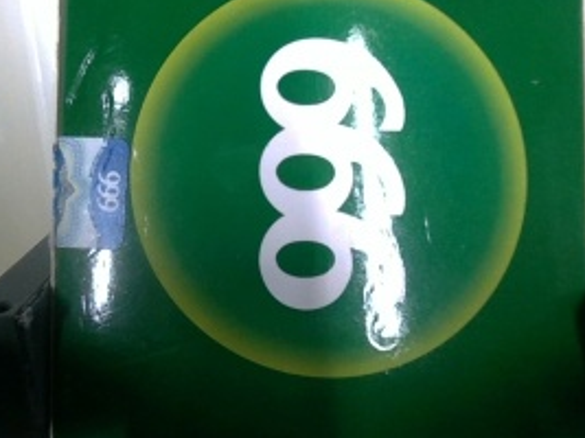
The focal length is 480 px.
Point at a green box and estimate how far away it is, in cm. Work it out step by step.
Pixel: (318, 178)
Endpoints: (55, 216), (583, 216)
Span in the image = 583 - 55 = 528 px
Real span ≈ 8.1 cm
Distance from the camera = focal length · real span / span in the image = 480 · 8.1 / 528 = 7.4 cm
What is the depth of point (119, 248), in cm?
7.2
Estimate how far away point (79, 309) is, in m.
0.072
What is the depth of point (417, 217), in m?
0.072
